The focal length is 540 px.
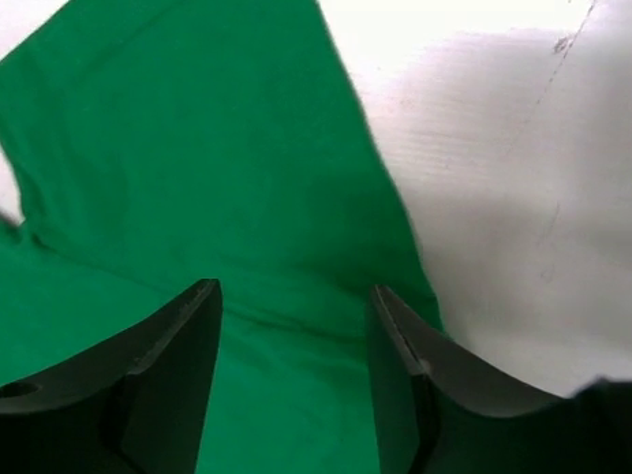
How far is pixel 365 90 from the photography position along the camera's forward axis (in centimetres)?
19.3

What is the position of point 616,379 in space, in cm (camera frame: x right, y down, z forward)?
(11.2, 5.3, 19.9)

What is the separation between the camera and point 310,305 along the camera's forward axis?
0.233m

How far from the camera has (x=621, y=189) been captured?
6.90 inches

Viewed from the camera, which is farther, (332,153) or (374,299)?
(332,153)

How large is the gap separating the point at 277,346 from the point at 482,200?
11.4 centimetres

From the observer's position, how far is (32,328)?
12.01 inches

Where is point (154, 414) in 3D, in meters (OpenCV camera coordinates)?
(-0.028, 0.030, 0.091)

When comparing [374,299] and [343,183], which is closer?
[374,299]

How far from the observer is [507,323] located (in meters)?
0.206

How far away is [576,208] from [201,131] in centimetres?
14.7

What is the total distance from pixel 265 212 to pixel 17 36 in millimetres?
139

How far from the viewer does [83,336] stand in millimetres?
293

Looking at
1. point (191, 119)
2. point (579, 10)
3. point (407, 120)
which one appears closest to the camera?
point (579, 10)

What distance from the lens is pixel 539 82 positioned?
173mm

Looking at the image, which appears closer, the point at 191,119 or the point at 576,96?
the point at 576,96

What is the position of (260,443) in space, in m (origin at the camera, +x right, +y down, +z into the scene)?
(-0.029, 0.105, 0.273)

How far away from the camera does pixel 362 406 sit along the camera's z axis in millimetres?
242

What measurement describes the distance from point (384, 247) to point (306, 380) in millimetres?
78

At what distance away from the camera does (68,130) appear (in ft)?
0.806

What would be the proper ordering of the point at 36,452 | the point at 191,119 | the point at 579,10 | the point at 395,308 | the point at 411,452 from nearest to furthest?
the point at 36,452 → the point at 411,452 → the point at 395,308 → the point at 579,10 → the point at 191,119

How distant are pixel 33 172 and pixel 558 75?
236 mm
